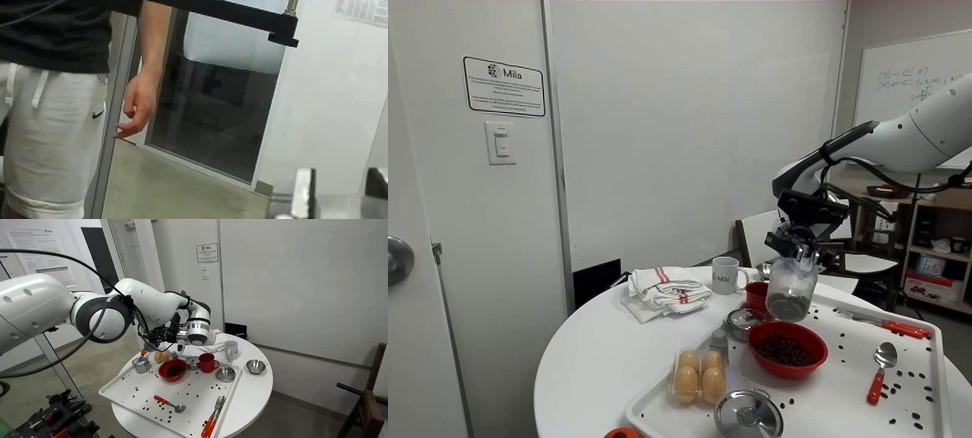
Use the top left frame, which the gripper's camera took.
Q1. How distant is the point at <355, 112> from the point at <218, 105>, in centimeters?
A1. 88.7

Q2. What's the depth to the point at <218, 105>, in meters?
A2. 3.000

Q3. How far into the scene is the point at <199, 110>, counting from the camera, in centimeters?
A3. 309.5

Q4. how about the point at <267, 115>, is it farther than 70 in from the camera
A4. yes

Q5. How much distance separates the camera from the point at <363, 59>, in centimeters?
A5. 239.8

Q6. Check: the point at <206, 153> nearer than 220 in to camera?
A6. yes

